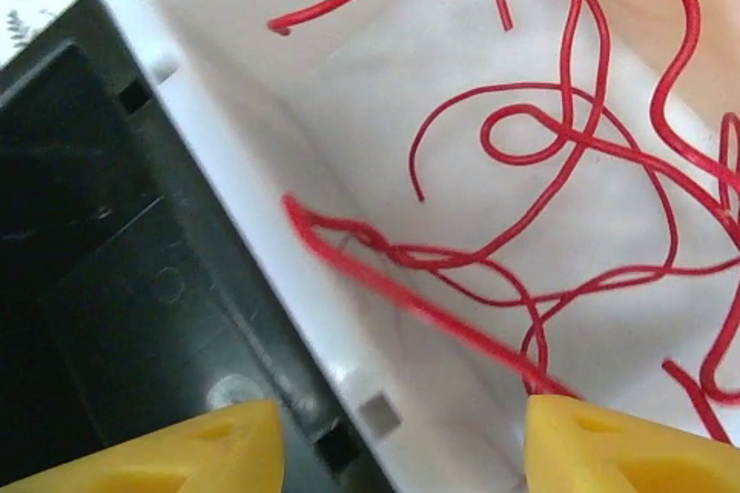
**Work out how much the end effector should move sideways and vertically to point at the white bin at (231,14). Reply in plain English.**
1.8 inches to the left and 1.9 inches up in the gripper's frame.

**Moving forward 1.9 inches along where it's aimed, does the hand stay short of the white bin at (231,14)?**
yes

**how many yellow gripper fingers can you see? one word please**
two

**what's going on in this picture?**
a gripper's two yellow fingers are over a white bin holding tangled red cords or wires, with a black bin right beside it.

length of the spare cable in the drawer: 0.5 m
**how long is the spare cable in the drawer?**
the spare cable in the drawer is 0.5 m long.

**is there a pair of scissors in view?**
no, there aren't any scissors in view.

